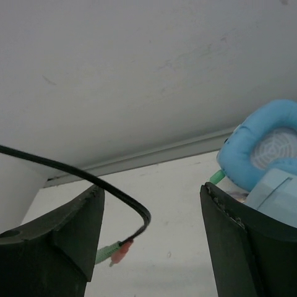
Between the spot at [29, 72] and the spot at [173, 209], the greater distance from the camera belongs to the spot at [29, 72].
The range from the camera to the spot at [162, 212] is 0.371m.
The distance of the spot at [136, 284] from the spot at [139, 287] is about 0.008m.
